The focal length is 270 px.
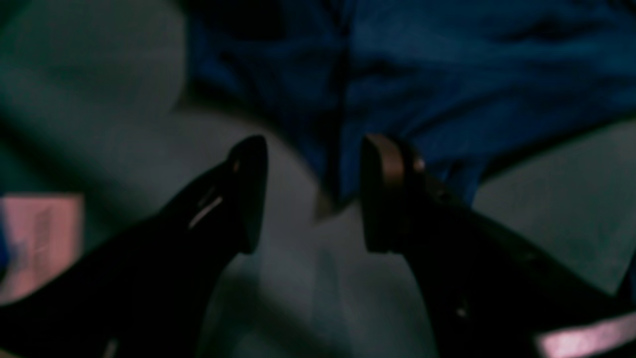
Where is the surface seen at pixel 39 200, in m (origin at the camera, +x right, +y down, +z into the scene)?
(-0.169, 0.011, 0.158)

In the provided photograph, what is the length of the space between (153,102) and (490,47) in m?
0.244

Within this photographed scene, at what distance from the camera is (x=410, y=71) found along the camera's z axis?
0.643 feet

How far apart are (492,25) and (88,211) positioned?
309 mm

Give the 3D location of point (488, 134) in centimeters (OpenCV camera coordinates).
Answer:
(12.5, -3.7, 20.5)

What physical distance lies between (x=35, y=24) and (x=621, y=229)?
45.3cm

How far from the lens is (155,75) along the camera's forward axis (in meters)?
0.171

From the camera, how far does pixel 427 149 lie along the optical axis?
19.8cm

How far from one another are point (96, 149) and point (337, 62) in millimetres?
163

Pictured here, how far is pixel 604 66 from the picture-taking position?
221mm

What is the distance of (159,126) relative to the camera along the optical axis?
6.71 inches

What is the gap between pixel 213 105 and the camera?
0.177 meters

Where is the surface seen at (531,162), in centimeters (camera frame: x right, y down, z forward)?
(16.3, -1.5, 21.1)

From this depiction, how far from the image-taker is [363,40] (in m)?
0.191

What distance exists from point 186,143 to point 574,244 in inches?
12.01

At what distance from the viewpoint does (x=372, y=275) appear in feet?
0.632

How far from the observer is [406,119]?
0.196m

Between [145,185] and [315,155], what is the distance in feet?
0.357
